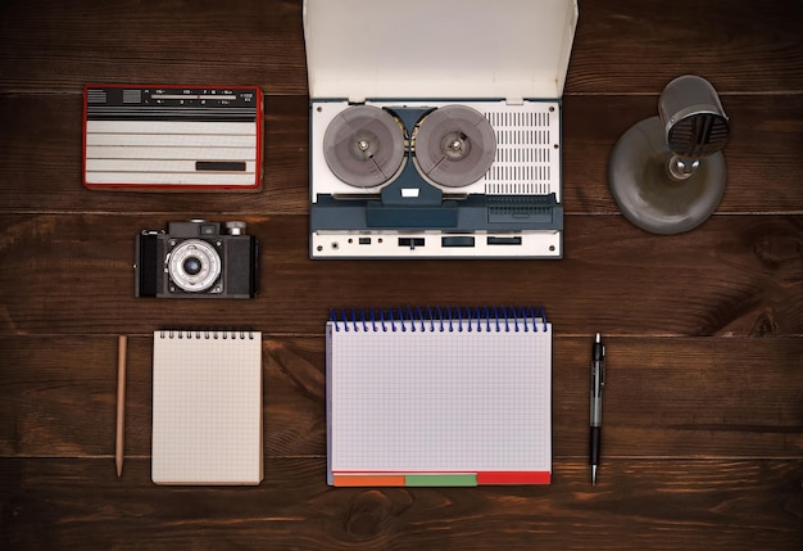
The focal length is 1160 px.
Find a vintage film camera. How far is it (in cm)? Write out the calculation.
Position in the image: (196, 261)
Edge pixels: (134, 265), (258, 260)
Apparent size = sqrt((258 - 134)**2 + (265 - 260)**2) = 124 px
Actual size ~ 11.7 cm
Distance = focal length * actual size / apparent size = 1160 * 11.7 / 124 = 109.5 cm
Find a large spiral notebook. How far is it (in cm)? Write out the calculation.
Position in the image: (439, 396)
Edge pixels: (329, 396), (549, 396)
Apparent size = 549 - 329 = 220 px
Actual size ~ 20.9 cm
Distance = focal length * actual size / apparent size = 1160 * 20.9 / 220 = 110.2 cm
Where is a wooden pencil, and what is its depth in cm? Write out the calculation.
Position in the image: (121, 402)
Edge pixels: (118, 475), (122, 335)
Apparent size = sqrt((122 - 118)**2 + (475 - 335)**2) = 140 px
Actual size ~ 13.3 cm
Distance = focal length * actual size / apparent size = 1160 * 13.3 / 140 = 110.2 cm
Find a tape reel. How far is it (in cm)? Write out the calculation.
Position in the image: (364, 147)
Edge pixels: (340, 113), (389, 180)
Apparent size = sqrt((389 - 340)**2 + (180 - 113)**2) = 83 px
Actual size ~ 7.6 cm
Distance = focal length * actual size / apparent size = 1160 * 7.6 / 83 = 106.2 cm
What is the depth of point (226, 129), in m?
1.102
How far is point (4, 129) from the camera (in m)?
1.118
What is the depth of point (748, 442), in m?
1.113
